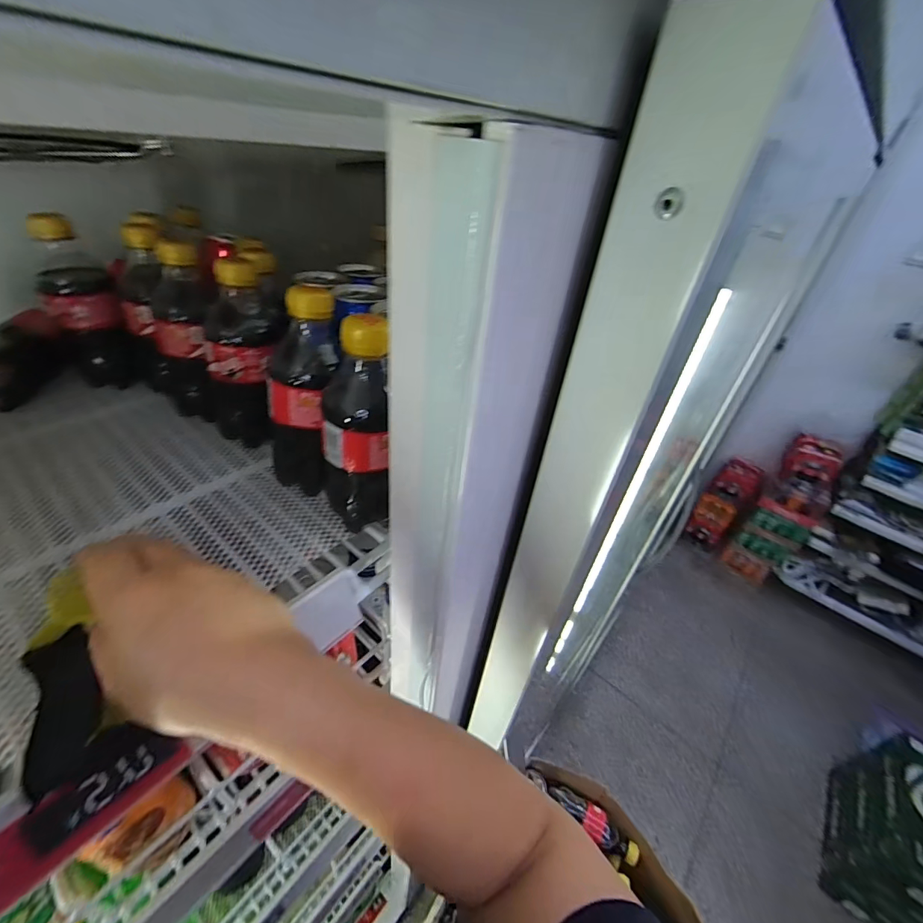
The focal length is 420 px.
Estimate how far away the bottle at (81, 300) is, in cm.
41.6
